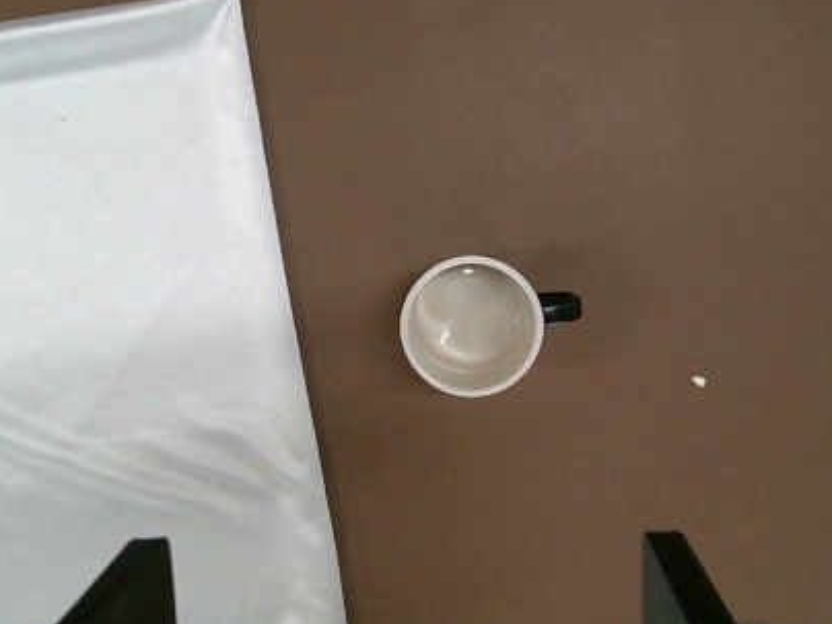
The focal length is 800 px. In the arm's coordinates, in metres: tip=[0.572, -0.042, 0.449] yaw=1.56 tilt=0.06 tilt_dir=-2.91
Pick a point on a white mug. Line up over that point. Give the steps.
White mug: at (472, 328)
Where the gripper would land: (451, 301)
Gap right in the picture ≈ 0.016 m
Gap up in the picture ≈ -0.021 m
Picture right, in the arm's axes = (cos(yaw), sin(yaw)) = (cos(1.56), sin(1.56)) = (0.011, 1.000)
Picture up, in the arm's axes = (-sin(yaw), cos(yaw)) = (-1.000, 0.011)
Move = gap right · picture right + gap up · picture up = 0.016 · (0.011, 1.000) + (-0.021) · (-1.000, 0.011) = (0.021, 0.016) m
New position = tip + move = (0.572, -0.042) + (0.021, 0.016) = (0.593, -0.026) m
Length of the move = √(0.021² + 0.016²) = 0.026 m
Lined up before the move (within 0.02 m)? 0.026 ≥ 0.02, so no
